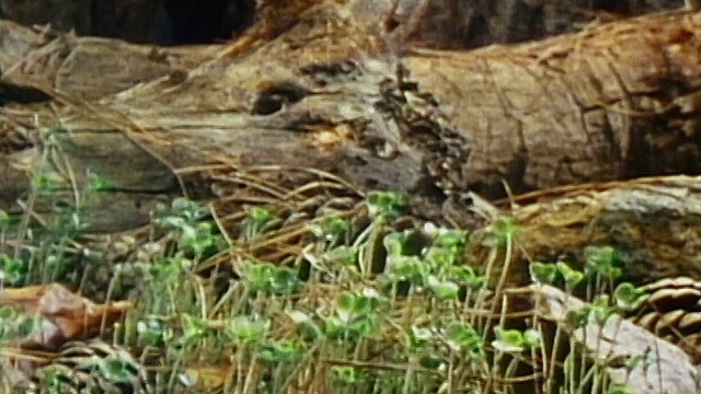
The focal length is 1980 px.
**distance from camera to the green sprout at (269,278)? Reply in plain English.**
About 62.1 cm.

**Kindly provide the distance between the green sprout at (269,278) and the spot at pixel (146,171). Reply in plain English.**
It's about 6.5 cm.

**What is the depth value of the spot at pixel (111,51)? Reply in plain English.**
Approximately 66.6 cm.

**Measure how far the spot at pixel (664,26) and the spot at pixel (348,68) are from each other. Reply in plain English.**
It comes to 10.6 cm.

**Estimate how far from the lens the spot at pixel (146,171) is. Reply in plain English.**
Roughly 65.6 cm.

